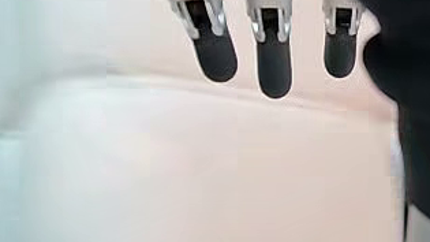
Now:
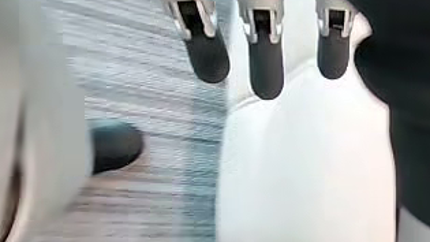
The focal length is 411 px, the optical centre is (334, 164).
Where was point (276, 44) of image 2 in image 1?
on the gripper
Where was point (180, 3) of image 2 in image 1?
on the gripper
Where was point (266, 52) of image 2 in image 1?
on the gripper
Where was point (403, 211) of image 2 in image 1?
on the gripper
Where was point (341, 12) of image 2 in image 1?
on the gripper
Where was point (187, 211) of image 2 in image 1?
out of view
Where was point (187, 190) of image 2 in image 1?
out of view
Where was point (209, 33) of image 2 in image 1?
on the gripper
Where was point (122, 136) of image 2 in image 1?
out of view
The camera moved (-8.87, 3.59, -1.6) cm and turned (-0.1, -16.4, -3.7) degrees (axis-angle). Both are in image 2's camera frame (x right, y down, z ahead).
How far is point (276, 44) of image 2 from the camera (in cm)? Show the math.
Same point in image 1: it moves with the camera, so can't triangulate
Estimated depth ~ 16.5 cm
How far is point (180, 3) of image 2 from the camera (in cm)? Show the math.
Same point in image 1: it moves with the camera, so can't triangulate
Estimated depth ~ 13.0 cm
